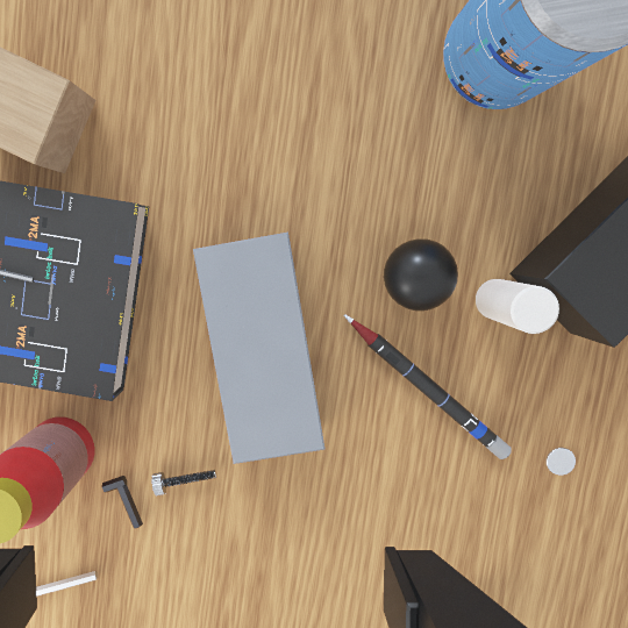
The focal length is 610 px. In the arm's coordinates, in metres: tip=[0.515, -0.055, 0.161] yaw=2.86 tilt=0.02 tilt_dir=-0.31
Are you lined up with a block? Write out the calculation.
Block: pixel (259, 348)
Where the gripper would land: (257, 345)
Gap right in the image: about 0.002 m
Gap up in the image: about -0.002 m
Image right, in the arm's axes = (cos(yaw), sin(yaw)) = (cos(2.86), sin(2.86)) = (-0.961, 0.278)
Image up, in the arm's axes = (-sin(yaw), cos(yaw)) = (-0.278, -0.961)
Move = gap right * image right + gap up * image up = 0.002 * (-0.961, 0.278) + (-0.002) * (-0.278, -0.961) = (-0.001, 0.002) m
Goal = tip + move = (0.515, -0.055) + (-0.001, 0.002) = (0.514, -0.053) m
Distance to move = sqrt((-0.001)^2 + 0.002^2) = 0.002 m
Lined up (within 0.02 m)? 0.002 < 0.02, so yes
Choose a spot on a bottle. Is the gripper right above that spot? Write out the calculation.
Bottle: pixel (29, 480)
Where the gripper would land: (257, 345)
Gap right in the image: about -0.120 m
Gap up in the image: about -0.067 m
Image right, in the arm's axes = (cos(yaw), sin(yaw)) = (cos(2.86), sin(2.86)) = (-0.961, 0.278)
Image up, in the arm's axes = (-sin(yaw), cos(yaw)) = (-0.278, -0.961)
Move = gap right * image right + gap up * image up = -0.120 * (-0.961, 0.278) + (-0.067) * (-0.278, -0.961) = (0.134, 0.031) m
Goal = tip + move = (0.515, -0.055) + (0.134, 0.031) = (0.649, -0.024) m
Distance to move = sqrt(0.134^2 + 0.031^2) = 0.138 m
Lined up (within 0.02 m)? 0.138 >= 0.02, so no
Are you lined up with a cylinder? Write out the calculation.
Cylinder: pixel (518, 305)
Where the gripper would land: (257, 345)
Gap right in the image: about 0.138 m
Gap up in the image: about 0.026 m
Image right, in the arm's axes = (cos(yaw), sin(yaw)) = (cos(2.86), sin(2.86)) = (-0.961, 0.278)
Image up, in the arm's axes = (-sin(yaw), cos(yaw)) = (-0.278, -0.961)
Move = gap right * image right + gap up * image up = 0.138 * (-0.961, 0.278) + 0.026 * (-0.278, -0.961) = (-0.140, 0.013) m
Goal = tip + move = (0.515, -0.055) + (-0.140, 0.013) = (0.375, -0.042) m
Distance to move = sqrt((-0.140)^2 + 0.013^2) = 0.141 m
Lined up (within 0.02 m)? 0.141 >= 0.02, so no
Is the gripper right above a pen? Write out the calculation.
Pen: pixel (433, 391)
Where the gripper would land: (257, 345)
Gap right in the image: about 0.109 m
Gap up in the image: about -0.034 m
Image right, in the arm's axes = (cos(yaw), sin(yaw)) = (cos(2.86), sin(2.86)) = (-0.961, 0.278)
Image up, in the arm's axes = (-sin(yaw), cos(yaw)) = (-0.278, -0.961)
Move = gap right * image right + gap up * image up = 0.109 * (-0.961, 0.278) + (-0.034) * (-0.278, -0.961) = (-0.095, 0.063) m
Goal = tip + move = (0.515, -0.055) + (-0.095, 0.063) = (0.420, 0.008) m
Distance to move = sqrt((-0.095)^2 + 0.063^2) = 0.114 m
Lined up (within 0.02 m)? 0.114 >= 0.02, so no
